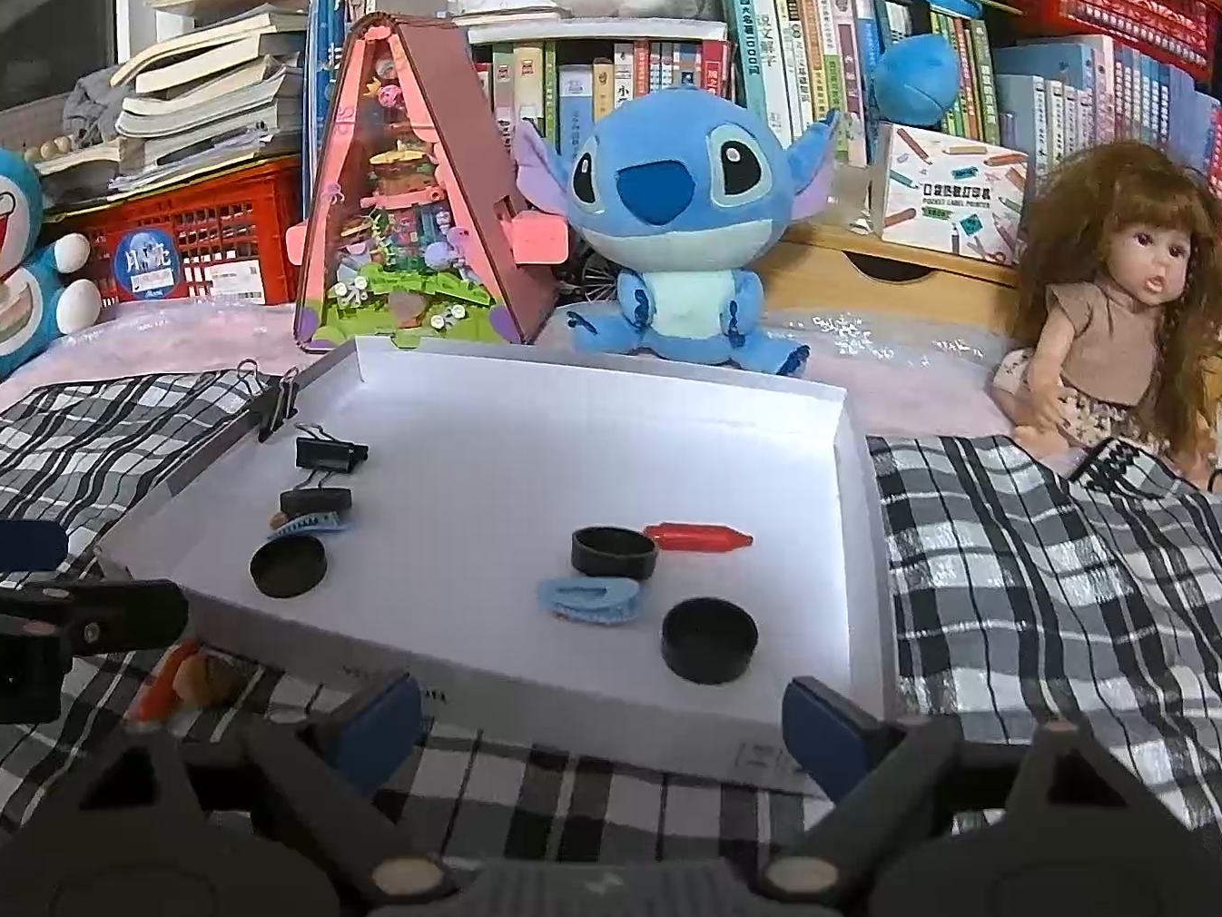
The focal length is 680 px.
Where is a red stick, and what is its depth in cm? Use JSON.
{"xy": [700, 538], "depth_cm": 27.8}
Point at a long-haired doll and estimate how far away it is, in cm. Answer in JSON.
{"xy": [1116, 305], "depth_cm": 35.1}
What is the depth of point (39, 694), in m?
0.104
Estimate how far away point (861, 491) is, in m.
0.281
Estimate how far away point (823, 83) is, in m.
0.447
